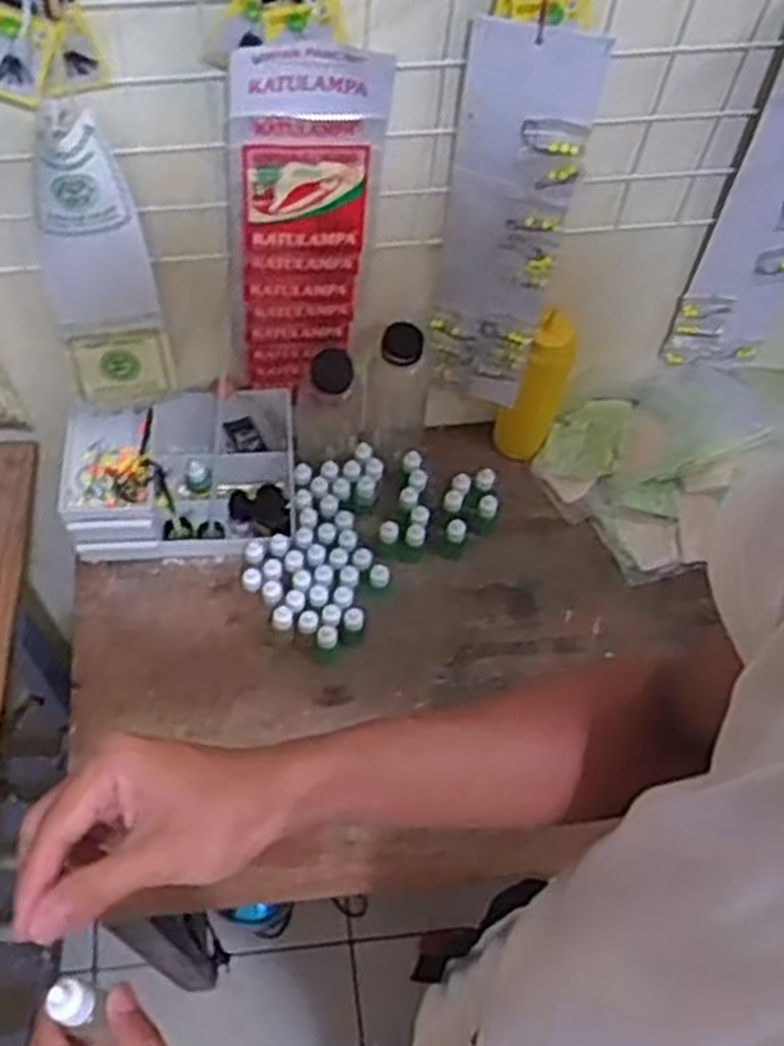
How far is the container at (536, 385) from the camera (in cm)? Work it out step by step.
Edge pixels: (570, 318), (507, 458)
Physical size ≈ 15.8 cm
Size in pixels = √((570 - 507)² + (458 - 318)²) = 154 px
Focal length ≈ 970 px
Depth = focal length × physical size / size in pixels = 970 × 15.8 / 154 = 99.5 cm
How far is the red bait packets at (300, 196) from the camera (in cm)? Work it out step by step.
Edge pixels: (313, 42), (291, 390)
Physical size ≈ 29.2 cm
Size in pixels = √((313 - 291)² + (390 - 42)²) = 349 px
Depth = focal length × physical size / size in pixels = 970 × 29.2 / 349 = 81.2 cm
